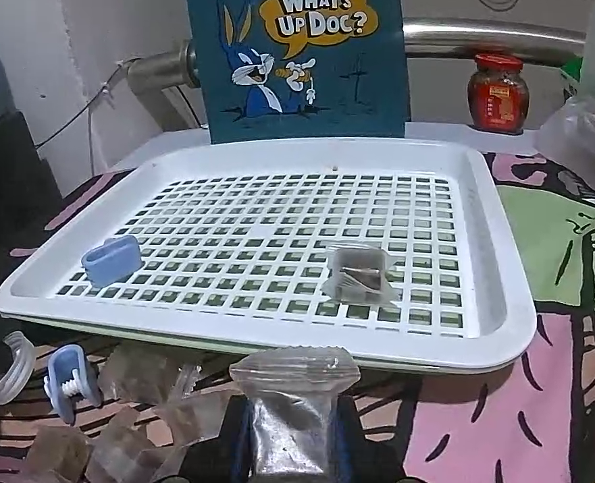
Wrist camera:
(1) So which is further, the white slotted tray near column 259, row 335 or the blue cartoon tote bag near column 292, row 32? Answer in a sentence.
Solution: Between the white slotted tray near column 259, row 335 and the blue cartoon tote bag near column 292, row 32, the object deeper in the scene is the blue cartoon tote bag.
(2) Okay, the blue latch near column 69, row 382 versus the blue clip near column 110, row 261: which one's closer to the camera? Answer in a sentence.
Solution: Comparing the blue latch near column 69, row 382 and the blue clip near column 110, row 261, the smaller distance from the camera belongs to the blue latch.
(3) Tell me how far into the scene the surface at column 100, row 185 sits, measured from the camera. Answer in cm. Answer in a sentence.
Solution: The z-distance from the camera to the surface at column 100, row 185 is 48.0 cm.
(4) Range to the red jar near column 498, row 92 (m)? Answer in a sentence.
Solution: Along the camera's viewing axis, the red jar near column 498, row 92 is 0.461 m out.
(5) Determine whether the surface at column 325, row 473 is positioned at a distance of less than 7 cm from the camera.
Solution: no
